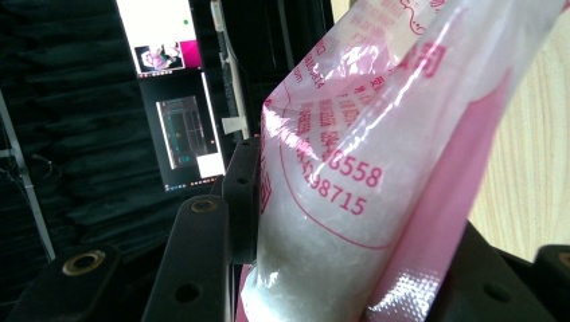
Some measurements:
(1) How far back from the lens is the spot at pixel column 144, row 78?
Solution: around 1765 mm
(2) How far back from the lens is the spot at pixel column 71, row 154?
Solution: around 2190 mm
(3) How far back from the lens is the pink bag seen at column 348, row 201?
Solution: around 64 mm
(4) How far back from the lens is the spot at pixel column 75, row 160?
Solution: around 2201 mm
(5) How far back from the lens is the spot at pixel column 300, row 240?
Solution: around 71 mm
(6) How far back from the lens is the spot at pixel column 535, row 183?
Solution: around 228 mm
